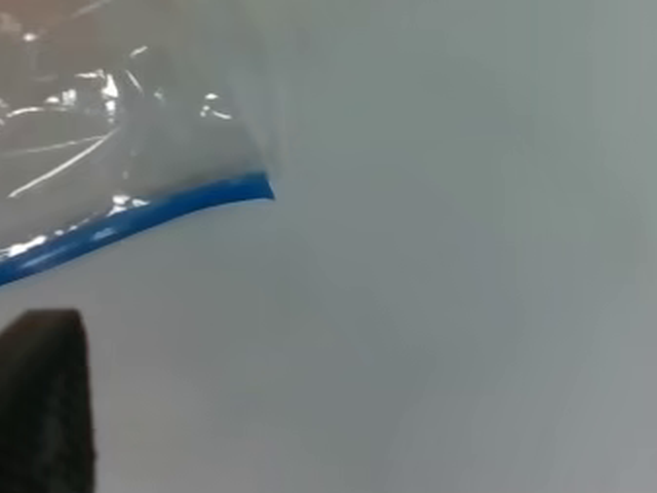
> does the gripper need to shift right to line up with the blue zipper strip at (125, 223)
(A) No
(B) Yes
(A)
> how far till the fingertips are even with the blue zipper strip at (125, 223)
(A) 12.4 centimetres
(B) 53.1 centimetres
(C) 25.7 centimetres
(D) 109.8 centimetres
(C)
